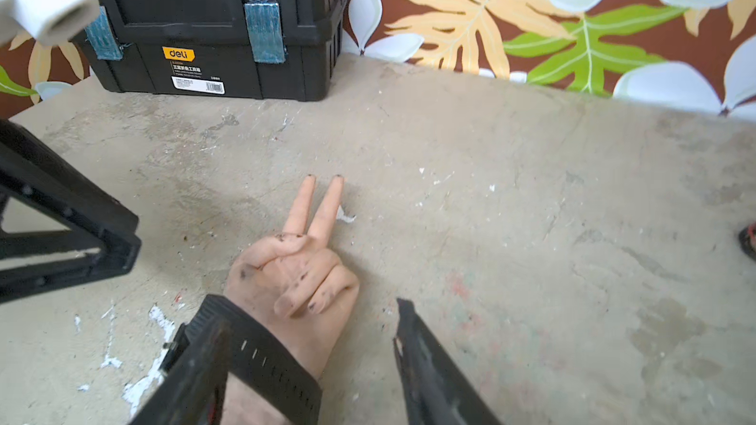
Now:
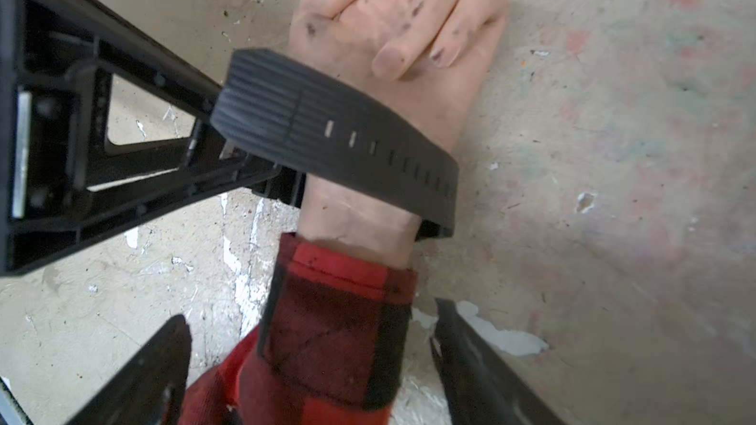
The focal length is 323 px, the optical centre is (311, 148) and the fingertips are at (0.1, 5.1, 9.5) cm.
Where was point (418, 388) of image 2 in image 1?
out of view
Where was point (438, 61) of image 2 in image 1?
[312, 310]
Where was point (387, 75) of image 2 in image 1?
[282, 314]
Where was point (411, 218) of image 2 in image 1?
[287, 423]
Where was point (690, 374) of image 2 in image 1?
out of view
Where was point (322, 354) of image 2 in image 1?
out of view
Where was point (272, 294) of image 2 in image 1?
out of view
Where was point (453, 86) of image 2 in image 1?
[321, 327]
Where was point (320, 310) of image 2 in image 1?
out of view
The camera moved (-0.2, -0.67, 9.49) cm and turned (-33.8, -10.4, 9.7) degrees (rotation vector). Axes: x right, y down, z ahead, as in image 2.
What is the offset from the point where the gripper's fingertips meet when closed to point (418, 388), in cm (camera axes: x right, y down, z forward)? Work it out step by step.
In image 1: out of view, so can't triangulate
Depth: about 14.7 cm
Right of the camera: about 4.9 cm
Down from the camera: about 10.2 cm
From the fingertips = (right, down, depth) - fingertips = (4.9, 10.2, 14.7) - (0.1, 5.1, 9.5) = (4.8, 5.1, 5.2) cm
Would closing now pinch that exact spot? no
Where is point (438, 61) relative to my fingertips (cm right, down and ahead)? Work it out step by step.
In image 1: (312, 310)
Lens distortion: small
Without the rotation = (312, 310) rotated by (33.8, 10.4, -9.7) degrees = (379, 102)
Shift in x = 379 - 438 = -59 px
Pixels from centre = 379 - 311 = 68 px
Depth = (focal length * move right - pixels from centre * move ahead) / shift = (323 * (-0.2) - 68 * 9.49) / (-59) = (-64.6 - 645.32) / (-59) = -709.92 / (-59) = 12.0 cm
Right of the camera: about 4.7 cm
Down from the camera: about -3.0 cm
From the fingertips = (right, down, depth) - fingertips = (4.7, -3.0, 12.0) - (0.1, 5.1, 9.5) = (4.6, -8.1, 2.5) cm
Would closing now pinch that exact spot? no
